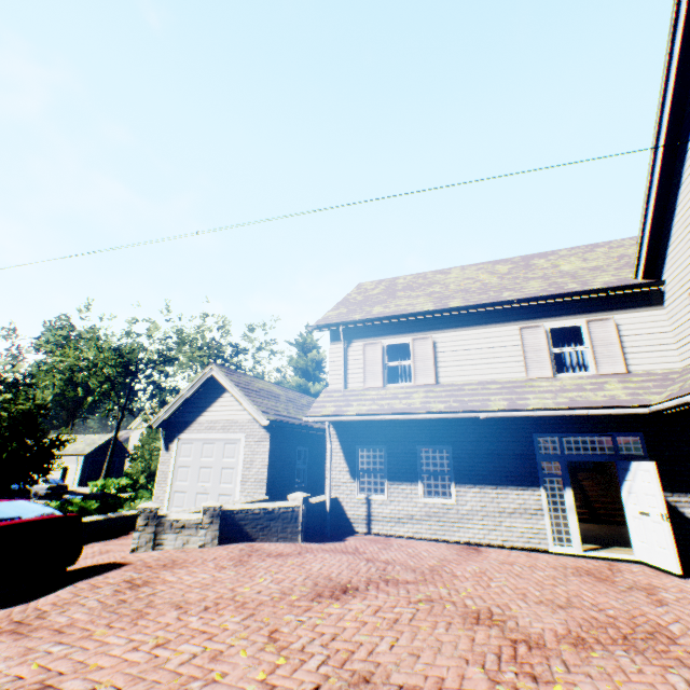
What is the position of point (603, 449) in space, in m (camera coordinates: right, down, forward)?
(11.51, 4.64, 15.38)

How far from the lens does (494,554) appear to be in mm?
8609

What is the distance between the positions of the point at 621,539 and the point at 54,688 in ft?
42.9

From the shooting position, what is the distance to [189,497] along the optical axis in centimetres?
1333

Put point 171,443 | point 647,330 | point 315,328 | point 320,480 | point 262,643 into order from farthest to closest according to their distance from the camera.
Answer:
1. point 320,480
2. point 171,443
3. point 315,328
4. point 647,330
5. point 262,643

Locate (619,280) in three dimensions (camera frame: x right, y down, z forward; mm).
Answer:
(8028, -1877, 10094)

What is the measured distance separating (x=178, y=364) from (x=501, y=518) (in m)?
35.0

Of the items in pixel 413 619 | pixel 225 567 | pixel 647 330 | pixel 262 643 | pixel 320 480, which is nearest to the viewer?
pixel 262 643

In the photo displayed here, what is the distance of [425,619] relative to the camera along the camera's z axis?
469 centimetres

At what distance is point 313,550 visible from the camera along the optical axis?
802 cm

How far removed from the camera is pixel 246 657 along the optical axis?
3.64m

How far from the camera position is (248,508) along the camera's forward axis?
8.48 m

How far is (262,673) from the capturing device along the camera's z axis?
336cm

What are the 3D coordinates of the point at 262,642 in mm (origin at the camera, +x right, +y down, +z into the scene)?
(-939, 3383, 3930)

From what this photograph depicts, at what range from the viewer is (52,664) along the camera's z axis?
3.49 metres

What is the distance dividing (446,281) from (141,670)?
47.4 feet

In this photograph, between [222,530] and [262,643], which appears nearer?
[262,643]

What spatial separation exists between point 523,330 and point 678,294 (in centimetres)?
359

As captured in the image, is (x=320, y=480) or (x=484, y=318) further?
(x=320, y=480)

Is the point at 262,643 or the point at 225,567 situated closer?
the point at 262,643

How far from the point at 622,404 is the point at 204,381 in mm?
13591

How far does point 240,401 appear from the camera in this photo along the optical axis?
1304 centimetres

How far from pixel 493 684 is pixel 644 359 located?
369 inches
